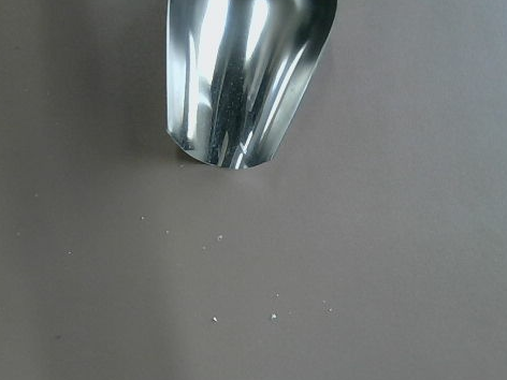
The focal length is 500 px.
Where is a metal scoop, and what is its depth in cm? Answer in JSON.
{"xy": [250, 17], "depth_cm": 30.1}
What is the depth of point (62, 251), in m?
0.334
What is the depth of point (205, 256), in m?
0.333
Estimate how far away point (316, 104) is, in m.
0.326
